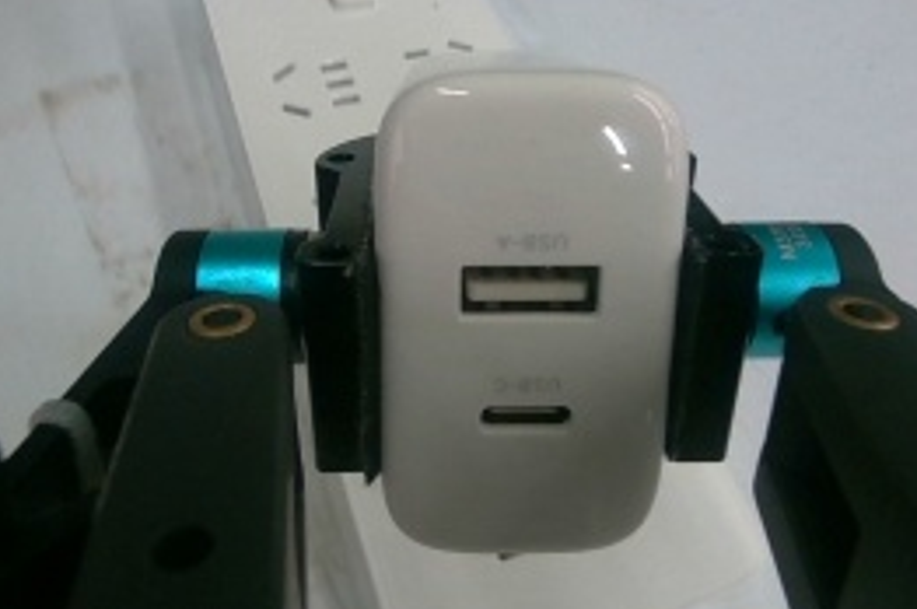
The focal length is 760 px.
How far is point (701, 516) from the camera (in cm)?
16.8
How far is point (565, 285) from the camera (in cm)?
8.9
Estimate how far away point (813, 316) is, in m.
0.08
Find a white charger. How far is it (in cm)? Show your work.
Location: (523, 330)
Opposite edges: (530, 71), (530, 551)
Span in the image = 551 - 71 = 480 px
True span ~ 6.0 cm
Distance = focal length * true span / span in the image = 760 * 6.0 / 480 = 9.5 cm
